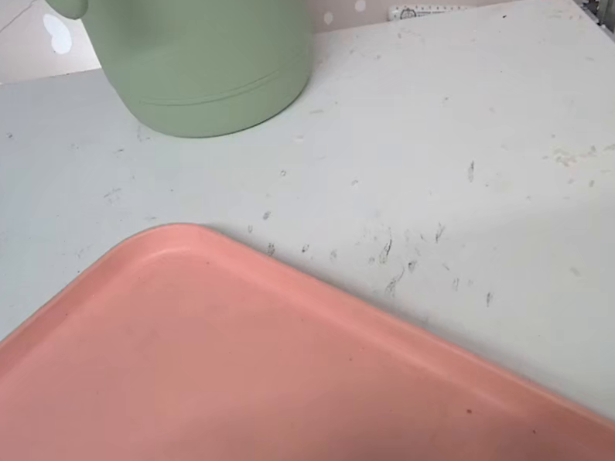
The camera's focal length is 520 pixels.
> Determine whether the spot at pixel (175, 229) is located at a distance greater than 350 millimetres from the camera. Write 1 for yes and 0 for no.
0
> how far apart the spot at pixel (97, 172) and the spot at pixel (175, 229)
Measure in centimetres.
approx. 9.6 centimetres
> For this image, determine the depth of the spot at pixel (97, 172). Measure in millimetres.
approx. 344 millimetres
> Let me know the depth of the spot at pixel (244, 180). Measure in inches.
approx. 12.4 inches
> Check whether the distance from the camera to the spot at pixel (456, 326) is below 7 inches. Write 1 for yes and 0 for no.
0
